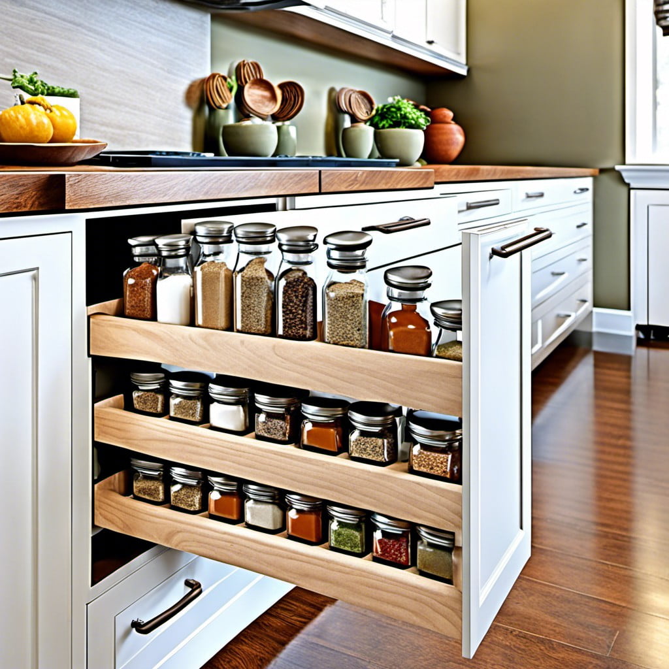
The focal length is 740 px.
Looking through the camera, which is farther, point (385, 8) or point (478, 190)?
point (385, 8)

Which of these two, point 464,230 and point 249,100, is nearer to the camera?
point 464,230

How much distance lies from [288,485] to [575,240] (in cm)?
299

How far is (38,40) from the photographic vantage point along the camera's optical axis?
69.9 inches

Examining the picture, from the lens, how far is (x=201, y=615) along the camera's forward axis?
4.07 ft

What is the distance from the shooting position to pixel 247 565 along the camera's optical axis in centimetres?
96

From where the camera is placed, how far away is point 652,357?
3.45m

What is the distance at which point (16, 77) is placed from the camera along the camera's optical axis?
5.00ft

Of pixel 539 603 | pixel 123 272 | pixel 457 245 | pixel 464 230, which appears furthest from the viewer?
pixel 457 245

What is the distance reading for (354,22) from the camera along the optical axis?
2.83 meters

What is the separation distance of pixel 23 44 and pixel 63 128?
53 centimetres

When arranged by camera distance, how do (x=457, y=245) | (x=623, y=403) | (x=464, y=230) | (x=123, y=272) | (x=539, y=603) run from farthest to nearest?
(x=623, y=403)
(x=457, y=245)
(x=539, y=603)
(x=123, y=272)
(x=464, y=230)

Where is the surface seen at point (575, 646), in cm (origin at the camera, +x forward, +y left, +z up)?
(128, -42, -54)

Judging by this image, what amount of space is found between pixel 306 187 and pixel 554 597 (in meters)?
0.94

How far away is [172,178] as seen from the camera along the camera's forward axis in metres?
1.10

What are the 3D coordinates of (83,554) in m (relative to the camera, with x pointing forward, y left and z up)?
(1.04, 0.35, -0.31)

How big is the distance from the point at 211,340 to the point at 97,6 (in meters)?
1.40

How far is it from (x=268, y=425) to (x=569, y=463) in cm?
142

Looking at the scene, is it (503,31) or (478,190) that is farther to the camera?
(503,31)

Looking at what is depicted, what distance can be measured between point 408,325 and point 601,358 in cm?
284

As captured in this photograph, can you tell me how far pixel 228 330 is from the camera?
3.25ft

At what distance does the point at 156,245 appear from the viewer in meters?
1.04

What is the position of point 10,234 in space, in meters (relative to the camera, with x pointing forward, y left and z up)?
(0.88, 0.39, 0.12)
